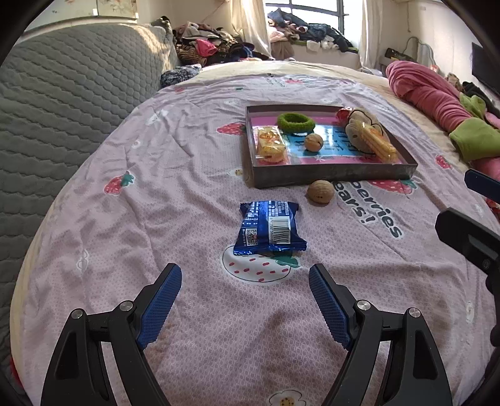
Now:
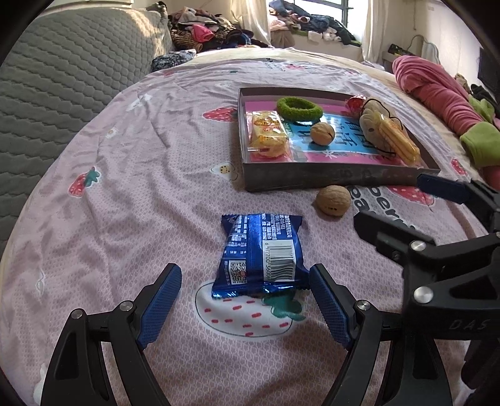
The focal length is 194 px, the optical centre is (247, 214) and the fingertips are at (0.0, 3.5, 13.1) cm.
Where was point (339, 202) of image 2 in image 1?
[323, 191]
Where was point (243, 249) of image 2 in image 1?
[255, 222]
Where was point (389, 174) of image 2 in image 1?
[369, 170]
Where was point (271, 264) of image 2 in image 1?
[273, 230]
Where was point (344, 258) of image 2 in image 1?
[329, 230]
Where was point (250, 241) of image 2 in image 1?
[260, 217]
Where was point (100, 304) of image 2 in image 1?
[144, 270]
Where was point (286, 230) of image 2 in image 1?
[285, 211]
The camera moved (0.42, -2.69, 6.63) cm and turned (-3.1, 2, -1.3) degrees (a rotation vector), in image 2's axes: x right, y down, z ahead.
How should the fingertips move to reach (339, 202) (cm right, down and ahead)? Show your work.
Same point in image 1: (323, 191)
Lens distortion: small
Corrected for the turn = (323, 191) rotated by (3.1, -2, 1.3) degrees = (316, 182)
Parallax in x = 316 − 339 = -23 px
Pixels from centre = 316 − 247 = 69 px
Depth = (focal length × move right − pixels from centre × move ahead) / parallax = (194 × 0.42 − 69 × 6.63) / (-23) = (81.48 − 457.47) / (-23) = -375.99 / (-23) = 16.3 cm
Right of the camera ≈ 8.4 cm
Down from the camera ≈ -1.1 cm
Offset = (right, down, depth) − fingertips = (8.4, -1.1, 16.3) − (0.0, 3.5, 13.1) = (8.4, -4.6, 3.2) cm
Between the fingers? no
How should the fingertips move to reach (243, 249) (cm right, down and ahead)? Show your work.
Same point in image 1: (255, 222)
Lens distortion: small
Corrected for the turn = (255, 222) rotated by (3.1, -2, 1.3) degrees = (248, 212)
Parallax in y = 212 − 249 = -37 px
Pixels from centre = 212 − 214 = -2 px
Depth = (focal length × move down − pixels from centre × move ahead) / parallax = (194 × (-2.69) − (-2) × 6.63) / (-37) = (-521.86 − (-13.26)) / (-37) = -508.6 / (-37) = 13.7 cm
Right of the camera = (x − centre x) × depth / focal length = (243 − 247) × 13.7 / 194 = -0.3 cm
Down from the camera = (y − centre y) × depth / focal length = (249 − 214) × 13.7 / 194 = 2.5 cm
Offset = (right, down, depth) − fingertips = (-0.3, 2.5, 13.7) − (0.0, 3.5, 13.1) = (-0.3, -1.0, 0.6) cm
Between the fingers? maybe
